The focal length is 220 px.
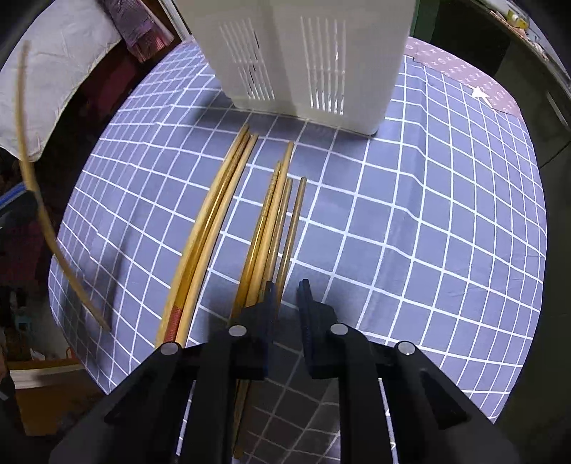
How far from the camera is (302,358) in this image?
0.12 m

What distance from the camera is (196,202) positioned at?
16.2 cm

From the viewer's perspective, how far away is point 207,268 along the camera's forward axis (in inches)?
5.84

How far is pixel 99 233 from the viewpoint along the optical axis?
0.584ft

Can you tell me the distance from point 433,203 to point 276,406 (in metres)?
0.18

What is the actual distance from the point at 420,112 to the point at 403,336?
18.6 cm

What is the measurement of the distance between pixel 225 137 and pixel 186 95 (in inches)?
4.22

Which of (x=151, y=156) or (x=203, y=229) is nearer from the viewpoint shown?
(x=203, y=229)

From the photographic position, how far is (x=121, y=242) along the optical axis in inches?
6.65

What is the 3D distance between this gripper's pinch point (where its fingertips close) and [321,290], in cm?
2.3

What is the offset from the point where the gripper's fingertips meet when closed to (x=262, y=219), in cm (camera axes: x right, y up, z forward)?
(-1.5, 4.8, 1.9)

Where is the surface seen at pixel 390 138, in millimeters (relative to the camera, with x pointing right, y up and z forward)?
(84, 77, 147)

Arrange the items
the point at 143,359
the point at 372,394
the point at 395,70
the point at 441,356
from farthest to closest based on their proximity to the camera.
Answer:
the point at 143,359
the point at 441,356
the point at 395,70
the point at 372,394

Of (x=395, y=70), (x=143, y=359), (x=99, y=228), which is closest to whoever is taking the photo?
(x=395, y=70)

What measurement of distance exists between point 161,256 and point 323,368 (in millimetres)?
148

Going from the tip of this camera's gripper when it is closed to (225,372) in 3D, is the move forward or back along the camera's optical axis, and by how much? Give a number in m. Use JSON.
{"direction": "back", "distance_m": 0.071}

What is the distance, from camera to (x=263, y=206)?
150 mm

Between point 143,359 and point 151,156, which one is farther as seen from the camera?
point 151,156

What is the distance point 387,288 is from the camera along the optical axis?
4.95 inches

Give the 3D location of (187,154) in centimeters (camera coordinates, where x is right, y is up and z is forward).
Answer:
(-8.6, 7.3, 17.6)

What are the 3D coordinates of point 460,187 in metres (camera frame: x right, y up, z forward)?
(0.141, 0.039, 0.131)

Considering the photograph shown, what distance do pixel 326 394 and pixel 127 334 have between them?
173 millimetres

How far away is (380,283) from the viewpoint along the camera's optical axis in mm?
127

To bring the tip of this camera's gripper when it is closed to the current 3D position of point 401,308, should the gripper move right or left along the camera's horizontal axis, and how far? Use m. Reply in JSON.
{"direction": "right", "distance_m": 0.075}

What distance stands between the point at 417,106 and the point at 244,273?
0.684 feet

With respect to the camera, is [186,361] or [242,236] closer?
[186,361]

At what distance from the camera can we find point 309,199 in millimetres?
147
